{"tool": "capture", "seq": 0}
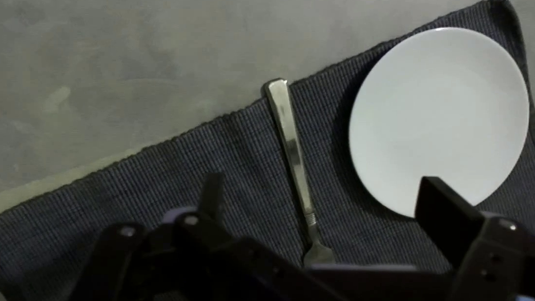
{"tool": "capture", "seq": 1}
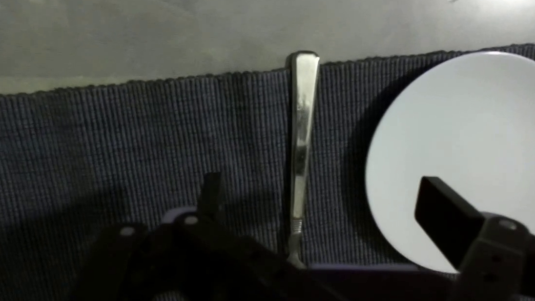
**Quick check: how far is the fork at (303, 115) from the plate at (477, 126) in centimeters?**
Estimated: 10.7 centimetres.

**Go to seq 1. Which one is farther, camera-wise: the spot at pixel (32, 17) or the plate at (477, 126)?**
I'd go with the plate at (477, 126).

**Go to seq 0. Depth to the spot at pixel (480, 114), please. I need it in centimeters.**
About 27.2 centimetres from the camera.

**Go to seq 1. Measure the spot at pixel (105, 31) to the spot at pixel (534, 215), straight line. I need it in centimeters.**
About 28.5 centimetres.

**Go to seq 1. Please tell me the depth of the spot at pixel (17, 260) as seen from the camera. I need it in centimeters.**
Around 21.2 centimetres.

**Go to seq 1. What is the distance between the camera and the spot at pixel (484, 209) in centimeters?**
23.4 centimetres from the camera.

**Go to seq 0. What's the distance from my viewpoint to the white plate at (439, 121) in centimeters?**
It's roughly 26.9 centimetres from the lens.

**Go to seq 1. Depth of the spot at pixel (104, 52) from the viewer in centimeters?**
Its depth is about 19.5 centimetres.

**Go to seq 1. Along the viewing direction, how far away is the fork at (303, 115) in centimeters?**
Estimated at 21.1 centimetres.

